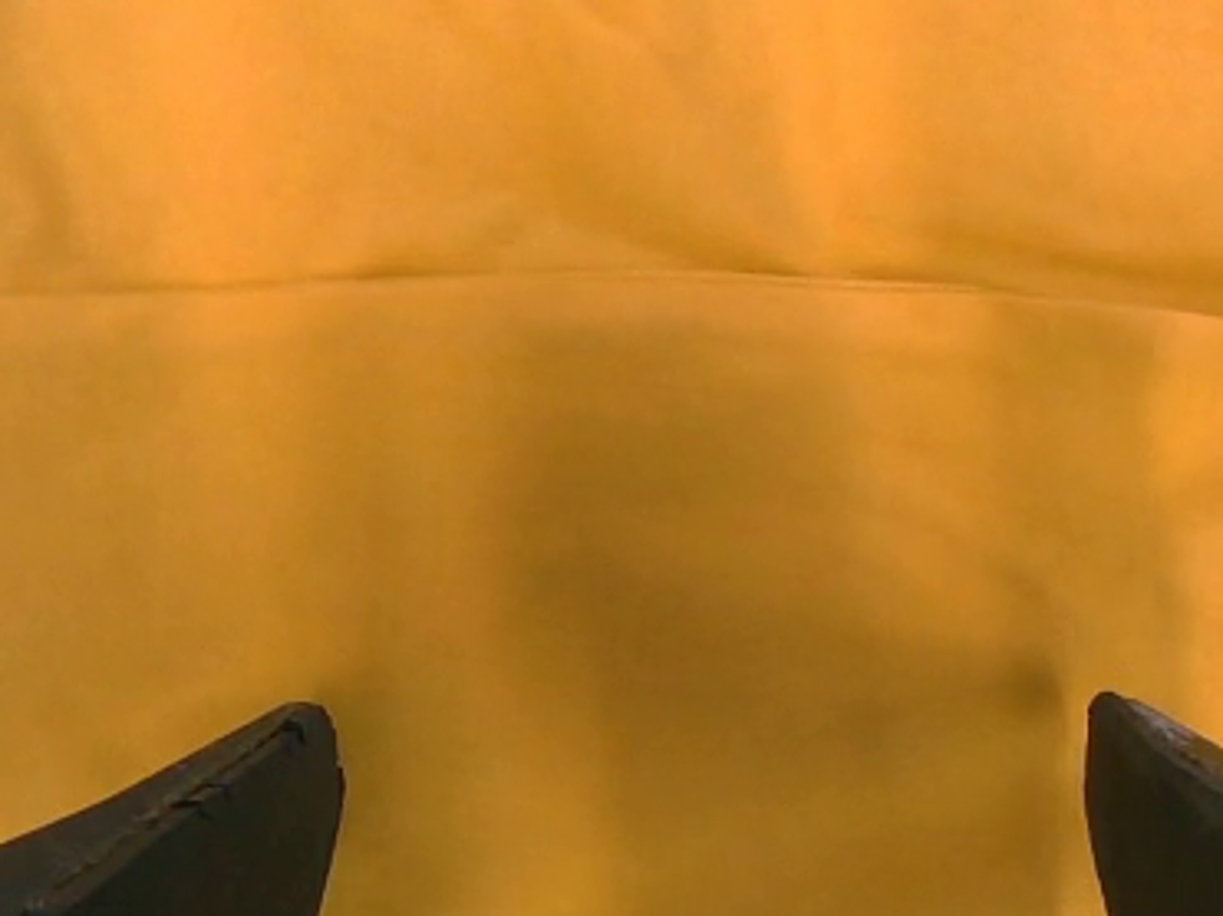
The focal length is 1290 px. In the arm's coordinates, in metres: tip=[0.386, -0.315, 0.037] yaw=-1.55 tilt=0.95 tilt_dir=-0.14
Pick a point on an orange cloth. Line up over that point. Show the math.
Orange cloth: at (690, 301)
Spot straight below the gripper: (684, 728)
Offset right in the image ≈ -0.001 m
Offset up in the image ≈ 0.053 m
Image right, in the arm's axes = (cos(yaw), sin(yaw)) = (cos(-1.55), sin(-1.55)) = (0.021, -1.000)
Image up, in the arm's axes = (-sin(yaw), cos(yaw)) = (1.000, 0.021)
Move = offset right × image right + offset up × image up = -0.001 × (0.021, -1.000) + 0.053 × (1.000, 0.021) = (0.053, 0.002) m
New position = tip + move = (0.386, -0.315) + (0.053, 0.002) = (0.439, -0.313) m
Length of the move = √(0.053² + 0.002²) = 0.053 m
Lined up already (within 0.02 m)? 0.053 ≥ 0.02, so no
